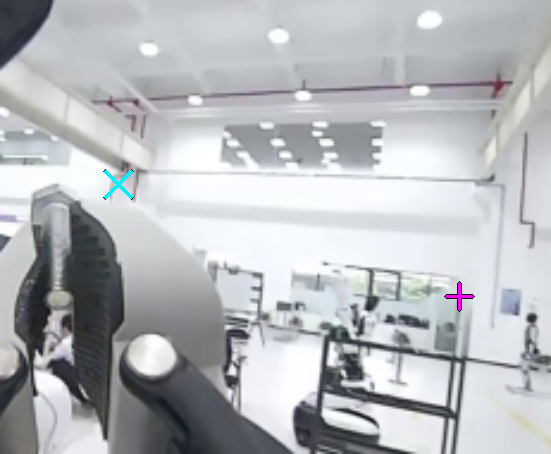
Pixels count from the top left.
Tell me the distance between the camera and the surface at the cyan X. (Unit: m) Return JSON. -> {"answer_m": 7.23}
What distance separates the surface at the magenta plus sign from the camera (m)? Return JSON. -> {"answer_m": 7.16}
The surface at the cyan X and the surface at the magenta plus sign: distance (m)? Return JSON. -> {"answer_m": 4.74}
